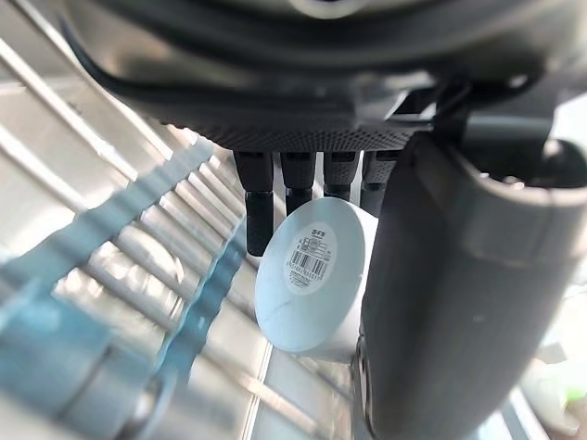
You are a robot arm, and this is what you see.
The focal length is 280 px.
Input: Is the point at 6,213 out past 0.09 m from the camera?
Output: yes
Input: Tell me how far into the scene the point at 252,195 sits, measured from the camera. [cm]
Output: The point at 252,195 sits about 15.3 cm away.
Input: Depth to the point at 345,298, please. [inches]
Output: 3.4 in.
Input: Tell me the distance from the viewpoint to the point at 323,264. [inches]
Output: 4.0 in.
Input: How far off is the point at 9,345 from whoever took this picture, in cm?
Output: Roughly 13.9 cm.
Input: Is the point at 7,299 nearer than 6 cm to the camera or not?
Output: no
